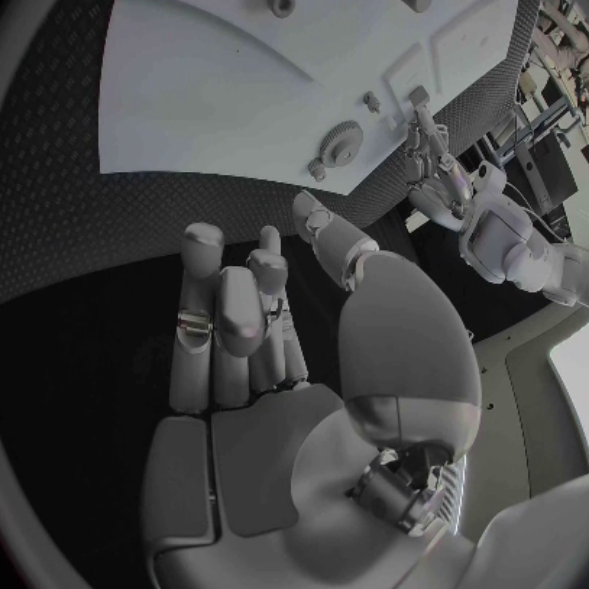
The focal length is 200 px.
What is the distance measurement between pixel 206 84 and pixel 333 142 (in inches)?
5.76

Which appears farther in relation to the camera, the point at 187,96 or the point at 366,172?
the point at 366,172

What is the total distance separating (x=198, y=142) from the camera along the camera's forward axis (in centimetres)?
13.0

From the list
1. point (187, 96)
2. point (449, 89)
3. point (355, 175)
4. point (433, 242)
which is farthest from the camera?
point (433, 242)

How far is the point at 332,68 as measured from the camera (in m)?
0.108

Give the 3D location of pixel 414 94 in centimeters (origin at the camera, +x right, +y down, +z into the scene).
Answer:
(14.1, -19.0, 15.4)

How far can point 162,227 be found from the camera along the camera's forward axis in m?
0.192

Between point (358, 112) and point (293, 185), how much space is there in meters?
0.122

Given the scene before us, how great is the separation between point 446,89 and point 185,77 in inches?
12.79

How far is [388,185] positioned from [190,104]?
1.573ft

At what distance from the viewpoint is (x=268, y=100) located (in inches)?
4.93

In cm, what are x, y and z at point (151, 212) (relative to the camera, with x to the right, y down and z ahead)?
(-15.0, -6.4, 16.4)

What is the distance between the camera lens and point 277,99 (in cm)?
12.7

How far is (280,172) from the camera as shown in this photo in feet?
0.718

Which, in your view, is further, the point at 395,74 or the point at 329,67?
the point at 395,74

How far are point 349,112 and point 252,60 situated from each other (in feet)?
0.406

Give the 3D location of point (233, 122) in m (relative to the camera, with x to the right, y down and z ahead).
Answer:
(-0.052, -0.110, 0.130)

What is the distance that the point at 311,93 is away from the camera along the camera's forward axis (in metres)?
0.133

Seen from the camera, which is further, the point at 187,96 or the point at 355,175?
the point at 355,175

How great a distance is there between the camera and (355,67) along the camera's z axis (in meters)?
0.118

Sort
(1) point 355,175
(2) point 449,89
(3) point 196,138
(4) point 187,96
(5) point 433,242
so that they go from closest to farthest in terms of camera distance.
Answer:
(4) point 187,96
(3) point 196,138
(2) point 449,89
(1) point 355,175
(5) point 433,242

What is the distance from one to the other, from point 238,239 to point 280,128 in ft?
0.595

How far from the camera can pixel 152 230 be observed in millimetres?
185
